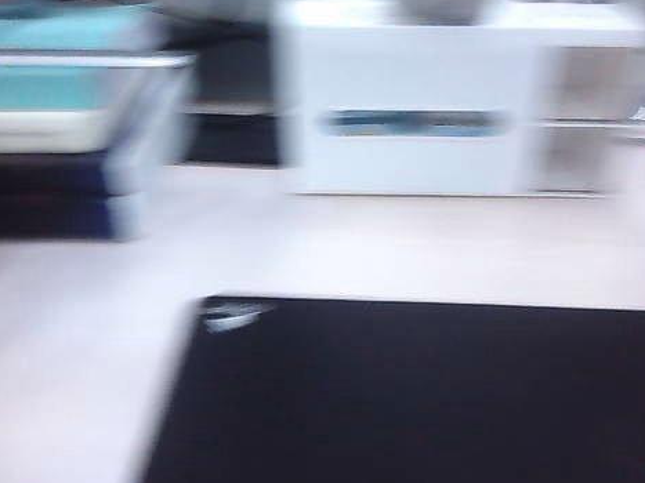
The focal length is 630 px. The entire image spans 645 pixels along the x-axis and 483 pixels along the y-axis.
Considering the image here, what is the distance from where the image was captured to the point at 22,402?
28.9 centimetres

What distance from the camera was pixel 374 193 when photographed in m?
0.47

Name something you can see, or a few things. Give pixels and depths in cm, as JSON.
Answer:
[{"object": "flat black mat", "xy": [460, 438], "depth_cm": 27.1}]

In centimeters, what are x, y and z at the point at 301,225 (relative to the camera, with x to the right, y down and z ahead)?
(-1.4, -1.1, 43.4)

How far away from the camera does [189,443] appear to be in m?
0.27

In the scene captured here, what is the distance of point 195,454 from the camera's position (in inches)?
10.26

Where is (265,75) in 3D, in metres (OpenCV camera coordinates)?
(-0.056, -0.164, 0.624)

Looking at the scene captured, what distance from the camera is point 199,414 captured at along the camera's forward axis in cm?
27.9

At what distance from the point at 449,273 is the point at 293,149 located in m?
0.15

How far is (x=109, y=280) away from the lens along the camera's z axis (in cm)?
37.4

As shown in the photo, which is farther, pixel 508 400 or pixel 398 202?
pixel 398 202

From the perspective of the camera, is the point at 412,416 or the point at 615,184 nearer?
the point at 412,416

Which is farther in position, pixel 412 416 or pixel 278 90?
pixel 278 90

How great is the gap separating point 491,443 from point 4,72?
369 millimetres

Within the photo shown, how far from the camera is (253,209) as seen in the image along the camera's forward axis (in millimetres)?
451

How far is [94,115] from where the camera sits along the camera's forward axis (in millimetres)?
415

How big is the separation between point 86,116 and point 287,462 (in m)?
0.27

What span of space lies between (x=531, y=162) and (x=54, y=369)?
0.35 metres
